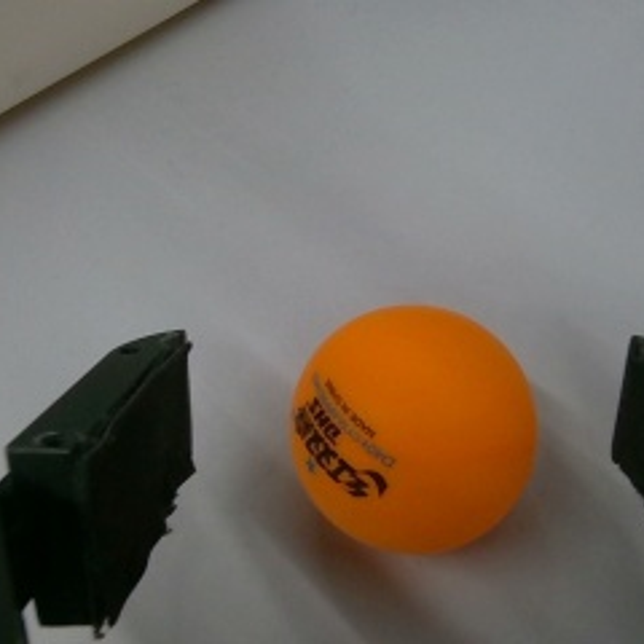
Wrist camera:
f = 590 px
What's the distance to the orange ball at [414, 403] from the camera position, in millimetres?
81
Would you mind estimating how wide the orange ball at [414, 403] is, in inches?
1.5
